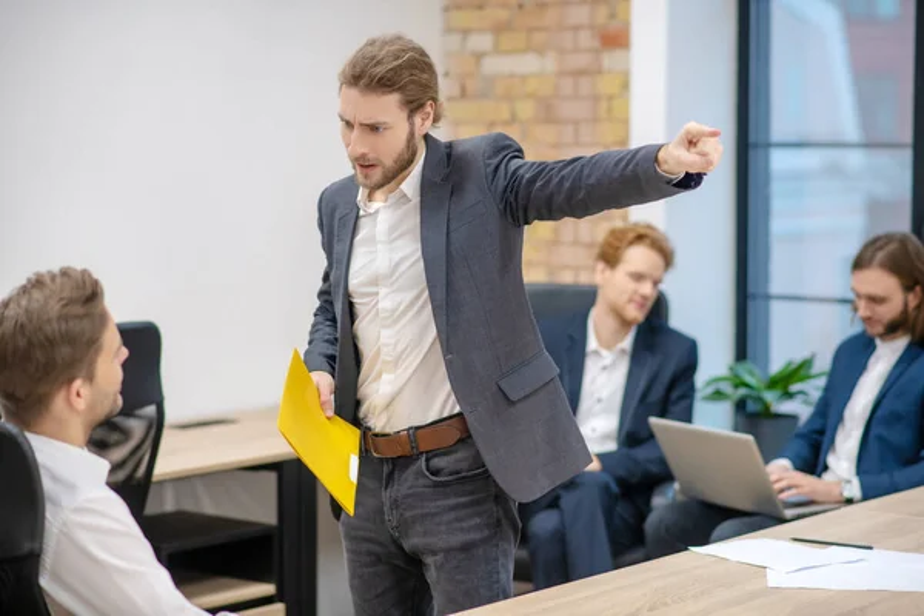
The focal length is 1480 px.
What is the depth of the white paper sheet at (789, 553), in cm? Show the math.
Edge pixels: (690, 549), (867, 553)
Actual size ≈ 31.1 cm
Size in pixels = √((867 - 690)² + (553 - 549)²) = 177 px
Depth = focal length · actual size / size in pixels = 1480 · 31.1 / 177 = 260.0 cm
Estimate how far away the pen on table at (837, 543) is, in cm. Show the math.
Edge pixels: (790, 539), (873, 548)
Actual size ≈ 15.1 cm
Size in pixels = √((873 - 790)² + (548 - 539)²) = 83 px
Depth = focal length · actual size / size in pixels = 1480 · 15.1 / 83 = 269.3 cm
